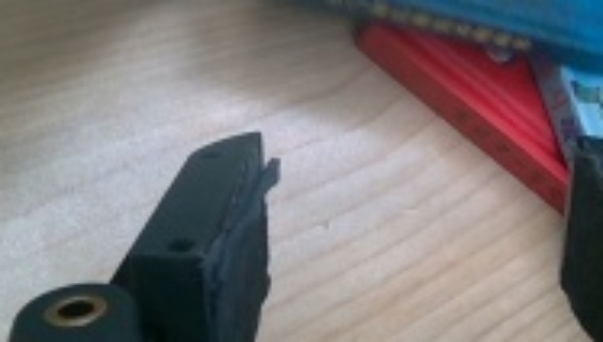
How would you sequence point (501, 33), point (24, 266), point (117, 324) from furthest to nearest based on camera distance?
point (501, 33) > point (24, 266) > point (117, 324)

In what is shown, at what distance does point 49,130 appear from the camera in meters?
0.140

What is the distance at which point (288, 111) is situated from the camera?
6.17 inches

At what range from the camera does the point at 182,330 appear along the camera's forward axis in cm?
7.5

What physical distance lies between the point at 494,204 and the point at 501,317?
0.027 metres

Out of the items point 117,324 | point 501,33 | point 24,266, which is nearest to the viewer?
point 117,324

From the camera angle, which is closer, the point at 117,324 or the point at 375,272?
the point at 117,324

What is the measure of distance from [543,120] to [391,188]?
4.1cm

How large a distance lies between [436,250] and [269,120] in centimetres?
4.7

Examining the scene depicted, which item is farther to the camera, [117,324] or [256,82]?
[256,82]

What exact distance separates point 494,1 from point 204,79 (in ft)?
0.215

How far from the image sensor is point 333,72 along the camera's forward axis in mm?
164

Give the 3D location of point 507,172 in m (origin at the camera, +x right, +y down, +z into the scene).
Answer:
(0.051, 0.000, 0.169)

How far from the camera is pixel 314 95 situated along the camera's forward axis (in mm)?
160

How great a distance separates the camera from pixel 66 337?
0.067 meters

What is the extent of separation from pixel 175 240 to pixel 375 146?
0.090 metres

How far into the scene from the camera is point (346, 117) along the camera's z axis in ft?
0.527

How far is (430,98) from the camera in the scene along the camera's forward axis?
166mm

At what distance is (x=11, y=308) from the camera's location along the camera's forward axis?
12.7cm

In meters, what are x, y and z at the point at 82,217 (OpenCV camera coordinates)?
(-0.041, 0.009, 0.136)

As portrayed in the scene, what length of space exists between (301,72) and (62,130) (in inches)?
2.09

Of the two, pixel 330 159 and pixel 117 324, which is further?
pixel 330 159

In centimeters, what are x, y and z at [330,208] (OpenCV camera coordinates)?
(0.7, 0.8, 15.2)
